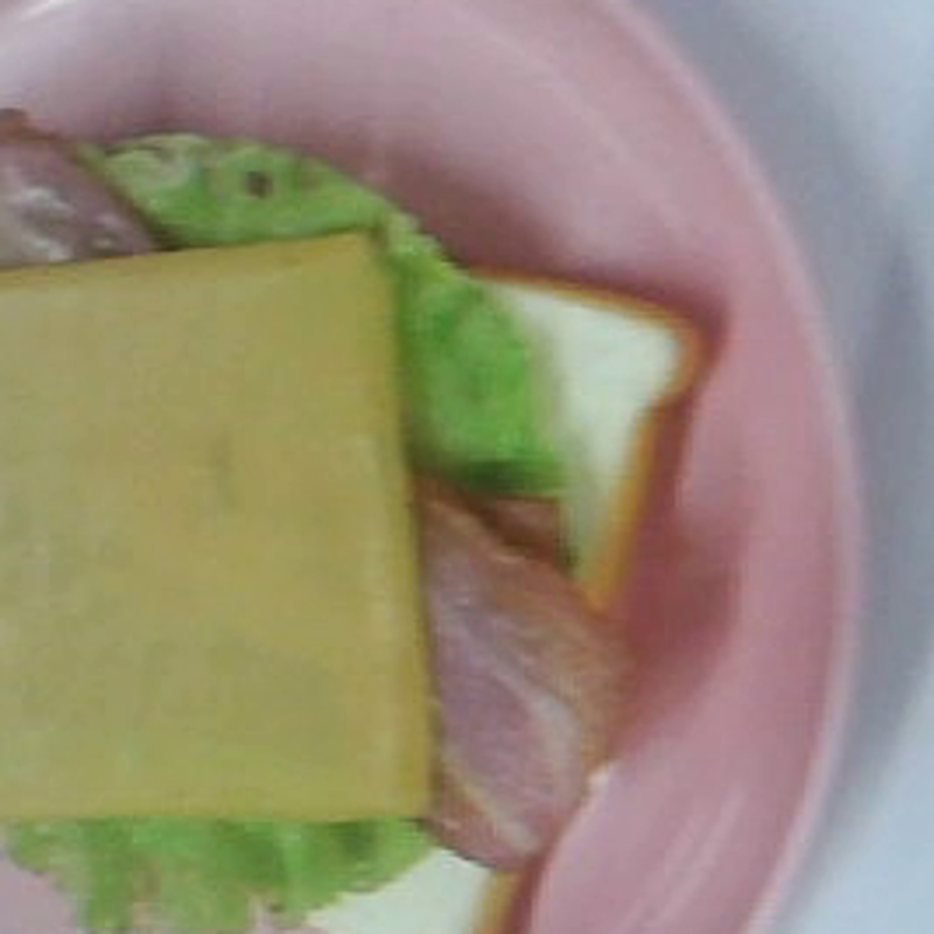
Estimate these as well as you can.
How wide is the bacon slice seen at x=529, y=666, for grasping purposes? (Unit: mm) 27 mm
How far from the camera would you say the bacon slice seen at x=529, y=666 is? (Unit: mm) 235 mm
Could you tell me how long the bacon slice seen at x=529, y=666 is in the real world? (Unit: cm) 4.2 cm
